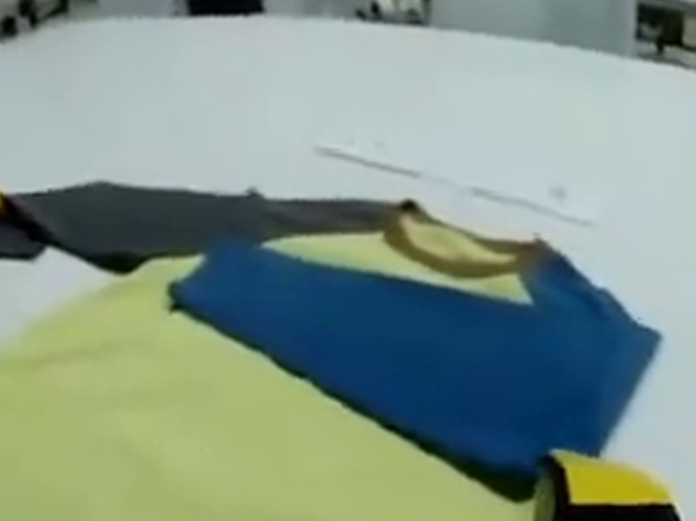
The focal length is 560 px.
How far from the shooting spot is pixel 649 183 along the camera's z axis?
0.502 metres

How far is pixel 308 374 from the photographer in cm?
31.8

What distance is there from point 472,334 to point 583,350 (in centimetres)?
7.1

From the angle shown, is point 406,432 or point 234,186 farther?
point 234,186

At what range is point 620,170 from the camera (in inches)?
20.64

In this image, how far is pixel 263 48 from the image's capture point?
1019 mm

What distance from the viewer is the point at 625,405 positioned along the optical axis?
28.4 centimetres

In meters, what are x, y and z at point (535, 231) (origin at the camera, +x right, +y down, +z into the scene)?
(0.155, -0.020, 0.443)

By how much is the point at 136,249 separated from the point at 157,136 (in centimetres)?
28.0

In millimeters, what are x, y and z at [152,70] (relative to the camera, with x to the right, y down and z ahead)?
(-357, -357, 959)

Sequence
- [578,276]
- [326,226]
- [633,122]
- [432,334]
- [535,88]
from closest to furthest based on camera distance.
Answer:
[432,334] → [578,276] → [326,226] → [633,122] → [535,88]

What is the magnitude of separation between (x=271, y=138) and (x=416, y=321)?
13.83 inches

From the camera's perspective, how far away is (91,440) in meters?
0.274

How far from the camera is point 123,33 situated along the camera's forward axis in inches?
54.05

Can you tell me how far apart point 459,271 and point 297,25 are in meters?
0.981

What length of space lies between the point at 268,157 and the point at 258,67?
396mm

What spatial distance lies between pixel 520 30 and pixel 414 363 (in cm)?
92.8

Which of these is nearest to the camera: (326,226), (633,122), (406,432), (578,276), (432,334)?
(406,432)

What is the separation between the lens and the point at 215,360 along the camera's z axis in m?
0.331

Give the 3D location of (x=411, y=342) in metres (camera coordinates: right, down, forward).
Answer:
(0.039, 0.049, 0.336)

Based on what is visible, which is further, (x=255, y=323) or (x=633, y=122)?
(x=633, y=122)

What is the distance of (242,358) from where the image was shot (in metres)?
0.333

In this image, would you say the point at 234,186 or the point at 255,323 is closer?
the point at 255,323
